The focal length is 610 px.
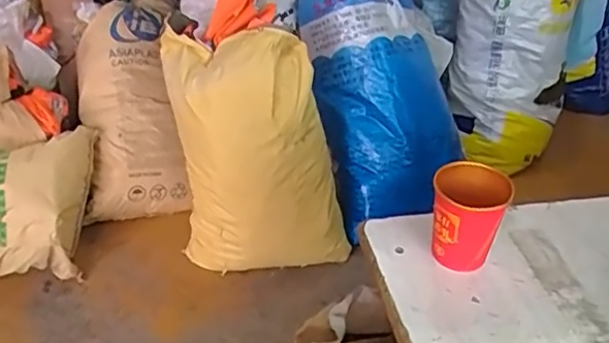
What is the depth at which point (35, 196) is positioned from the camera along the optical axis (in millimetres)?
1463

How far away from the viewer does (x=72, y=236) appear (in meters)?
1.579

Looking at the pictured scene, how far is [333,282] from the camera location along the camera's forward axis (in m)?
1.538

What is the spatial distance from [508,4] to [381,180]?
65.3 centimetres

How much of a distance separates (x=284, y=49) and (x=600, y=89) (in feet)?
4.514

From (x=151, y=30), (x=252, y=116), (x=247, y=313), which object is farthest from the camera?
(x=151, y=30)

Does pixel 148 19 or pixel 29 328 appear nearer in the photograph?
pixel 29 328

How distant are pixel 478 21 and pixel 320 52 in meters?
0.566

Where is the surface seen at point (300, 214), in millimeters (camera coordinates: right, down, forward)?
(-9, 105, 1505)

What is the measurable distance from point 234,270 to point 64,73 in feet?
2.640

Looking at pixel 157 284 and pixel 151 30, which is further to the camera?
pixel 151 30

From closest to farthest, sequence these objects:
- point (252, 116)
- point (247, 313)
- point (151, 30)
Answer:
point (252, 116) < point (247, 313) < point (151, 30)

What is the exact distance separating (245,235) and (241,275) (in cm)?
19.4

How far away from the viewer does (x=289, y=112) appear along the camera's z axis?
1409 mm

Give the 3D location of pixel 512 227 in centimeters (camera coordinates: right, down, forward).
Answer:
(21.6, 5.8, 63.6)

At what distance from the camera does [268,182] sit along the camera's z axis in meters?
1.444

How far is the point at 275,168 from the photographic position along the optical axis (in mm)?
1433

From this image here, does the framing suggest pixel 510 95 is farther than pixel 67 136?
Yes

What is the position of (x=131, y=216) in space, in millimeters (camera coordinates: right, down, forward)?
(-485, 126, 1719)

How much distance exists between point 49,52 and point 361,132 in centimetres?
91.8

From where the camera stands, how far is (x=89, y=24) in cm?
174.0

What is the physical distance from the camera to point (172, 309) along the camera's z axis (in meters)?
1.516

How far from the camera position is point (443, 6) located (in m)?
2.041
